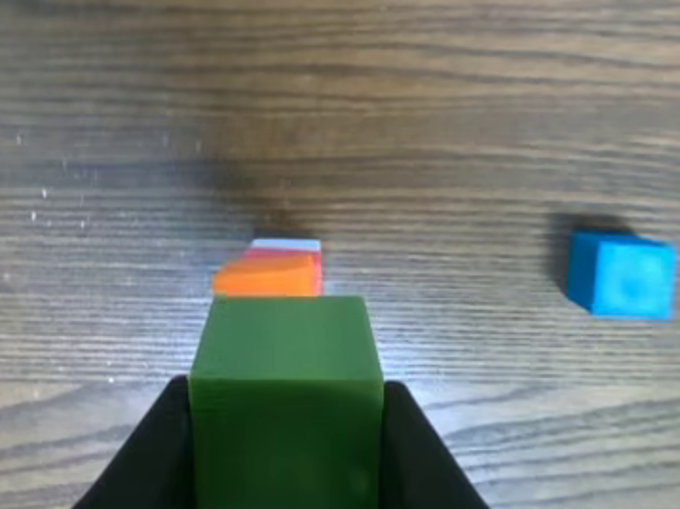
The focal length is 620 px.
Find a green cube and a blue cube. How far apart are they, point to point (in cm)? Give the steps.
Green cube: pixel (283, 375), depth ≈ 8.4 cm
Blue cube: pixel (622, 264), depth ≈ 21.1 cm
Gap across the image ≈ 11.5 cm
Depth gap = 21.1 − 8.4 = 12.7 cm
Total distance = √(gap across the image² + depth gap²) = √(11.5² + 12.7²) = 17.1 cm
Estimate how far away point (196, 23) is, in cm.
23.8
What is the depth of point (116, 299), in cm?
25.2
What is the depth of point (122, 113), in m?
0.244
